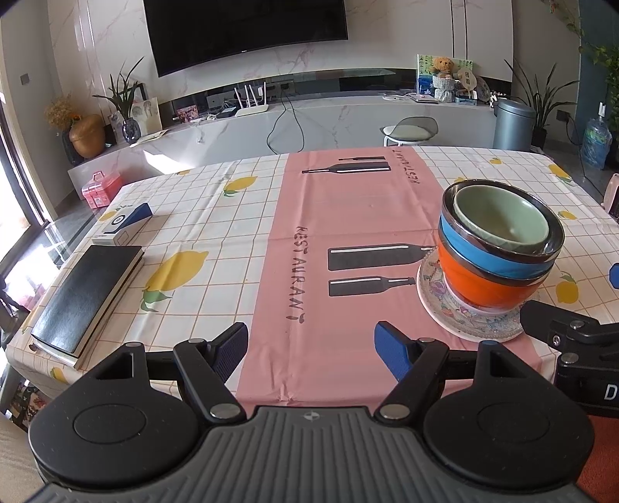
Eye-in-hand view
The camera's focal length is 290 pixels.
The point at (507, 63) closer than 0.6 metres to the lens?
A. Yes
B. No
B
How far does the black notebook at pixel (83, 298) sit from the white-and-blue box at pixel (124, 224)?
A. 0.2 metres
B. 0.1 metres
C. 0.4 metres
A
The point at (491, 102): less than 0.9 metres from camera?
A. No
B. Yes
A
